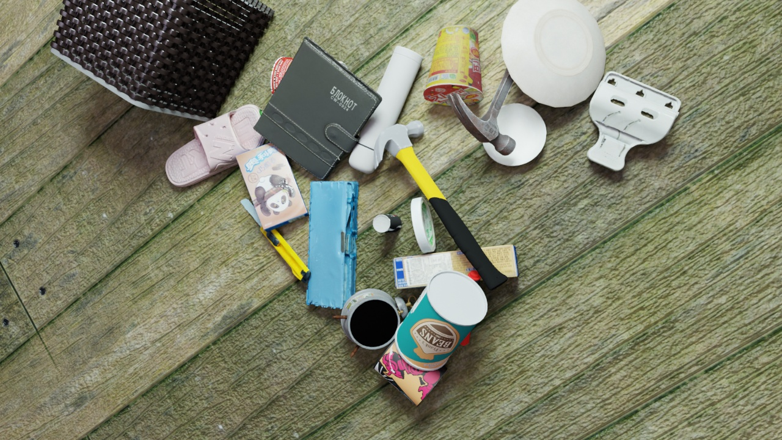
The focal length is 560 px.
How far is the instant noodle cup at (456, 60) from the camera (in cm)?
93.8
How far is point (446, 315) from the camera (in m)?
0.85
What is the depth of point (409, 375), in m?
0.92
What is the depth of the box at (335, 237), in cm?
101.4
